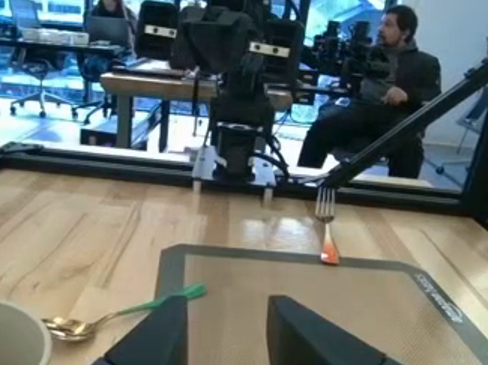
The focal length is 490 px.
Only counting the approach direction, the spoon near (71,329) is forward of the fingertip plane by 0.247 meters.
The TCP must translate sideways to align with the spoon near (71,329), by 0.104 meters left.
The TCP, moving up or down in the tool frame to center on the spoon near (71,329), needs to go 0.150 meters down.
